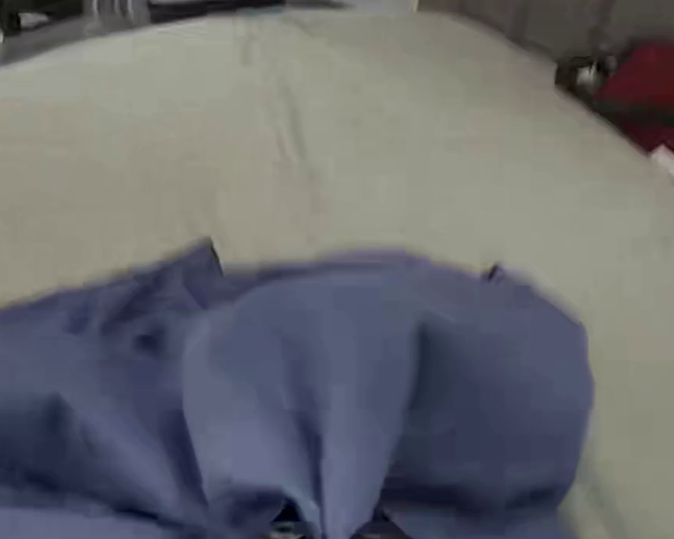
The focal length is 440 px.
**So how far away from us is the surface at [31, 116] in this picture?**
16.4 inches

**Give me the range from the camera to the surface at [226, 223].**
11.6 inches

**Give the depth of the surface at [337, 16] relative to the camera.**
31.8 inches

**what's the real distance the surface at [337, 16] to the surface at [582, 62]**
18.7 inches

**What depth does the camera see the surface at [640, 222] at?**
14.7 inches

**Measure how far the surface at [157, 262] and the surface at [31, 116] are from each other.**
13.5 inches

